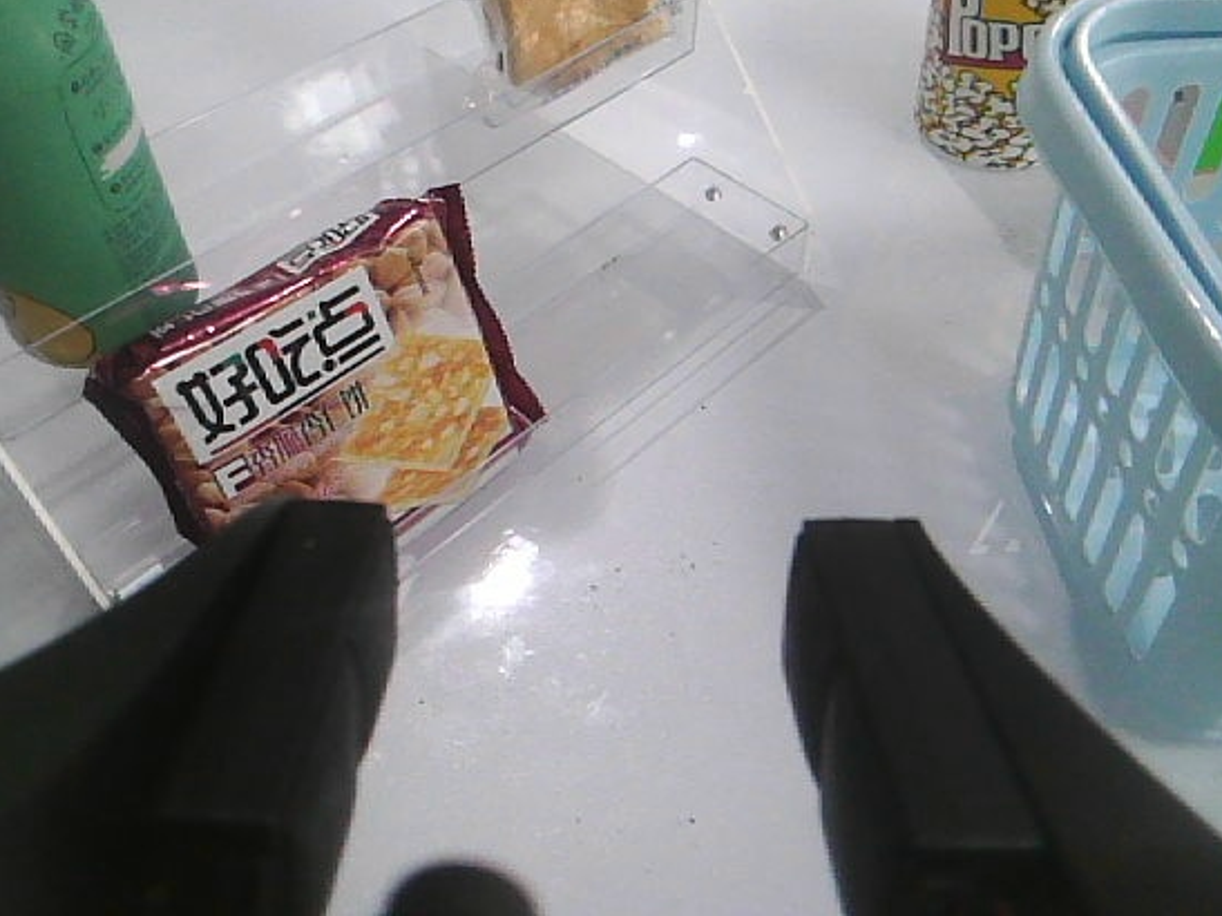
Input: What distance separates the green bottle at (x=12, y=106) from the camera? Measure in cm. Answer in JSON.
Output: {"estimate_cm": 31.1}
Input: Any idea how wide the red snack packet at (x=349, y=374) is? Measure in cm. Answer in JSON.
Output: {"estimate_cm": 13.6}
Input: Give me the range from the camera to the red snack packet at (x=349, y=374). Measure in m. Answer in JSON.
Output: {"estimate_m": 0.392}
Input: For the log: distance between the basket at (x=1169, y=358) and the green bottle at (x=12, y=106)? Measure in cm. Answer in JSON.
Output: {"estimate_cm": 32.2}
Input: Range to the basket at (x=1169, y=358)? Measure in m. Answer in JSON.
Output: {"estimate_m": 0.285}
